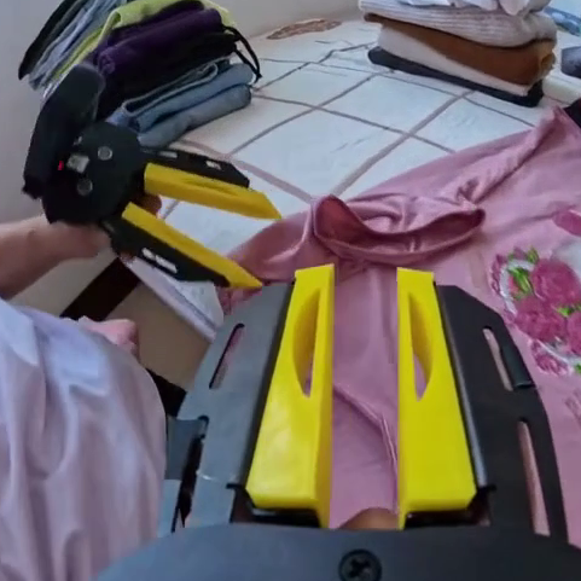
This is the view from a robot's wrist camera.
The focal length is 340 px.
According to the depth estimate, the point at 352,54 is 767 mm from the camera.
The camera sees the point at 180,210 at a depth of 468 mm.
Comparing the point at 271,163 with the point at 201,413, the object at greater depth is the point at 271,163.
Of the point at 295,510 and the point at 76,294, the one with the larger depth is the point at 76,294.
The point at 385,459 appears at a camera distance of 254 mm.
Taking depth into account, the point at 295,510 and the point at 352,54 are 978 mm apart.
